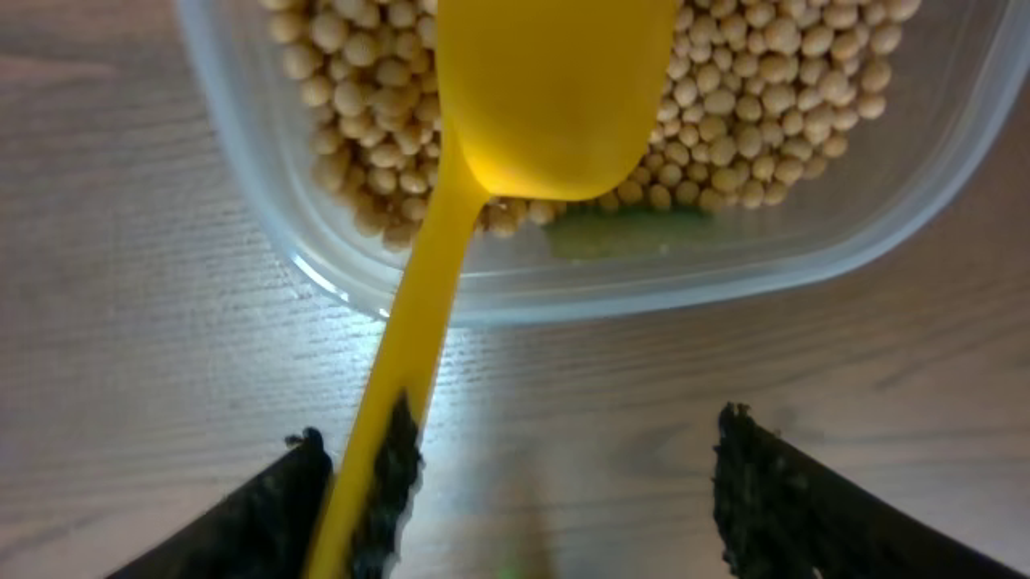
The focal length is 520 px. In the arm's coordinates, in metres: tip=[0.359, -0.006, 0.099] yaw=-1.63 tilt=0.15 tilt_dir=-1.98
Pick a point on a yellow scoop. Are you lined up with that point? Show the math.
Yellow scoop: at (549, 63)
Spot straight below the gripper: (470, 244)
Error right in the picture ≈ 0.011 m
Error up in the picture ≈ 0.068 m
Picture right, in the arm's axes = (cos(yaw), sin(yaw)) = (cos(-1.63), sin(-1.63)) = (-0.059, -0.998)
Picture up, in the arm's axes = (-sin(yaw), cos(yaw)) = (0.998, -0.059)
Move = error right × picture right + error up × picture up = 0.011 × (-0.059, -0.998) + 0.068 × (0.998, -0.059) = (0.067, -0.015) m
Goal = tip + move = (0.359, -0.006) + (0.067, -0.015) = (0.426, -0.021) m
Length of the move = √(0.067² + (-0.015)²) = 0.069 m
Lined up (within 0.02 m)? 0.069 ≥ 0.02, so no
